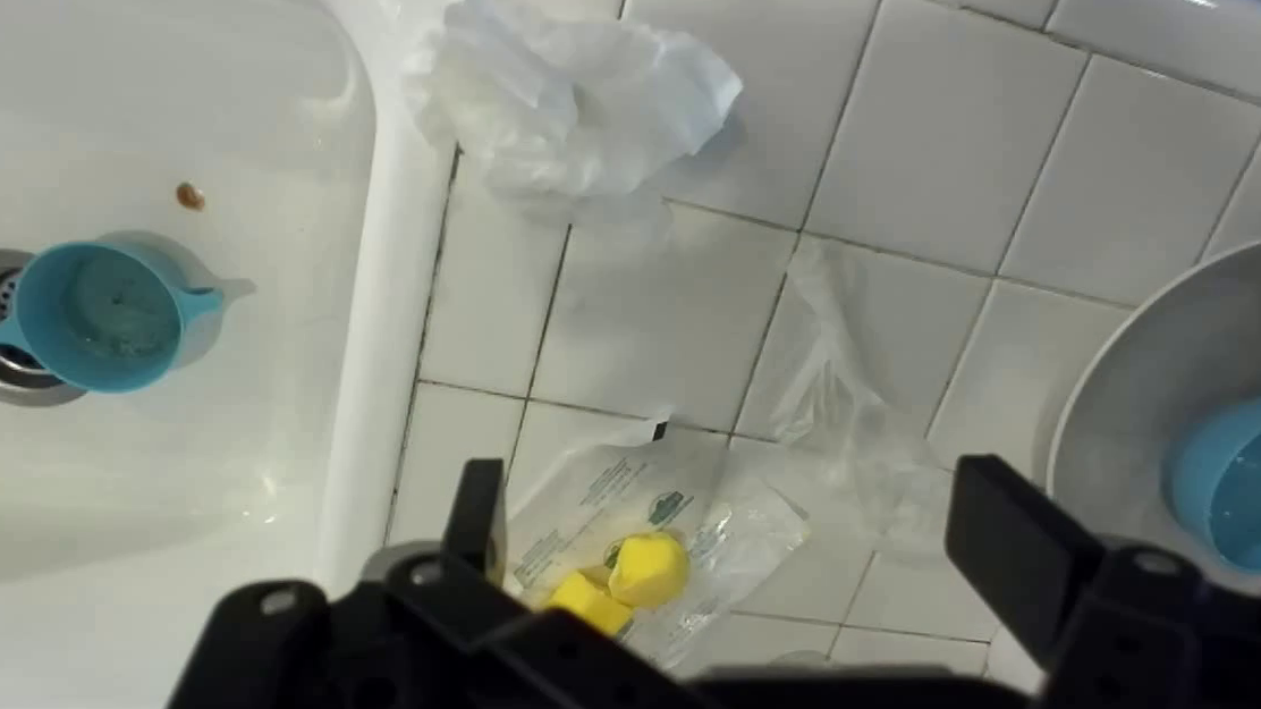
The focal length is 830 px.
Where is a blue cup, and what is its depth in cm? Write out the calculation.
Position in the image: (113, 320)
Endpoints: (60, 380), (150, 246)
Span in pixels = √((150 − 60)² + (380 − 246)²) = 161 px
Actual span ≈ 9.7 cm
Depth = focal length × actual span / span in pixels = 830 × 9.7 / 161 = 50.0 cm
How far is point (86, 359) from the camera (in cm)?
51.6
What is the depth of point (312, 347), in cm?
57.6
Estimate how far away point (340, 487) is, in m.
0.42
